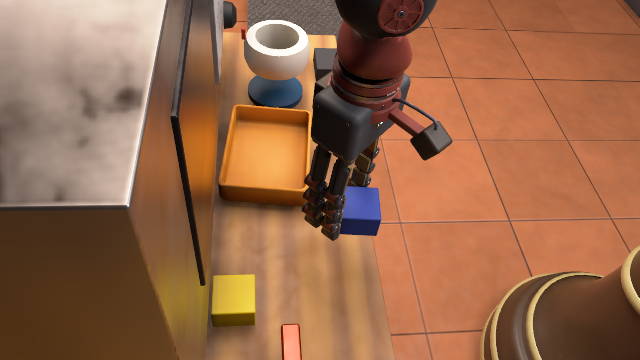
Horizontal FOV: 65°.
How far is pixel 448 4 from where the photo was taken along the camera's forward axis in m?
2.720

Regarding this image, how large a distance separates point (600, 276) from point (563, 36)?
1.658 m

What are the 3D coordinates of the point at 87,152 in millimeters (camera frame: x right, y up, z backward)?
(-108, 13, -234)

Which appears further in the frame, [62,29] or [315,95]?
[315,95]

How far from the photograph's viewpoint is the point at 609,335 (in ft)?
3.668

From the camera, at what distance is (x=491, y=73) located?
2356 millimetres

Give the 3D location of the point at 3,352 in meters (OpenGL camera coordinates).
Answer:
(-0.201, -0.109, -0.319)

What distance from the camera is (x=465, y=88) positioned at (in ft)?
7.428

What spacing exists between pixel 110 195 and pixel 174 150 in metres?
0.124

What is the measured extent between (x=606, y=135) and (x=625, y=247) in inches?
23.25

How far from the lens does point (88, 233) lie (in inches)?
9.01

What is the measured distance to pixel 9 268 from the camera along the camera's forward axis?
0.804 ft

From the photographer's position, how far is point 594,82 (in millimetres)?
2388

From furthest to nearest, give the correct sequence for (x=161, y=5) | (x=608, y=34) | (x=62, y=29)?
1. (x=608, y=34)
2. (x=161, y=5)
3. (x=62, y=29)

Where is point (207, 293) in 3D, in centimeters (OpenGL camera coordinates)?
(-12.8, -12.9, -57.2)

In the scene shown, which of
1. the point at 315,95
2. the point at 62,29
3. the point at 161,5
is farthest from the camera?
the point at 315,95

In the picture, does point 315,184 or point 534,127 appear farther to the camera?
point 534,127

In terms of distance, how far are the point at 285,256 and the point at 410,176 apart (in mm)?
1317

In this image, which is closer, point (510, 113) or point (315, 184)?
point (315, 184)

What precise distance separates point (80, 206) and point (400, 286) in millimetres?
1453

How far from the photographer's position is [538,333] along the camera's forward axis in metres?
1.279

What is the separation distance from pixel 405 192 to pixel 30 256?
166.0cm

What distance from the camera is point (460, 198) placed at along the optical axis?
1844mm
